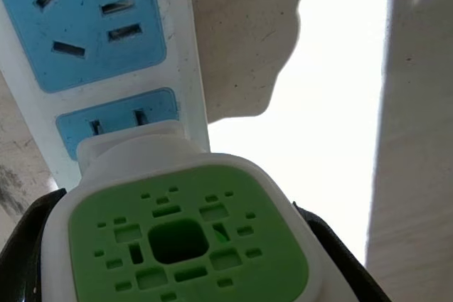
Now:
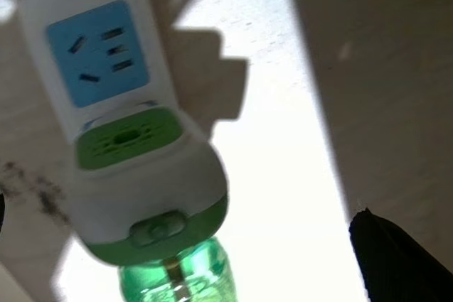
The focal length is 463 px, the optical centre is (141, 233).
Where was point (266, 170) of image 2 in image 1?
[288, 175]
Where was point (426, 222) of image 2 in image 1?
[450, 242]
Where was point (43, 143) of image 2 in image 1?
out of view
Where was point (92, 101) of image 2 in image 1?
[72, 84]
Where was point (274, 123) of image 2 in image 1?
[314, 123]
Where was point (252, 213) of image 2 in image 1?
hidden
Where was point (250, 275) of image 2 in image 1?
hidden
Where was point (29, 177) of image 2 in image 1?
out of view
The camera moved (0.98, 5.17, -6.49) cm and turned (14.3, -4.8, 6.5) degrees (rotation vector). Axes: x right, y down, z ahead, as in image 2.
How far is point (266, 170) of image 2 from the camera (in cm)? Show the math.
Same point in image 1: (288, 175)
Lens distortion: small
Corrected for the turn = (288, 175) rotated by (-14.3, 4.8, -6.5) degrees = (330, 272)
Disparity in y = 272 − 170 = 102 px
Pixels from centre = 272 − 233 = 39 px
Depth = (focal length × move down − pixels from centre × move ahead) / disparity = (463 × 5.17 − 39 × (-6.49)) / 102 = (2393.71 − (-253.11)) / 102 = 2646.82 / 102 = 25.9 cm
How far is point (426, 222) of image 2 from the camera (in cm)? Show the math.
Same point in image 1: (450, 242)
Lens distortion: small
Corrected for the turn = (450, 242) rotated by (-14.3, 4.8, -6.5) degrees = (525, 323)
Disparity in y = 323 − 222 = 101 px
Pixels from centre = 323 − 233 = 90 px
Depth = (focal length × move down − pixels from centre × move ahead) / disparity = (463 × 5.17 − 90 × (-6.49)) / 101 = (2393.71 − (-584.1)) / 101 = 2977.81 / 101 = 29.5 cm
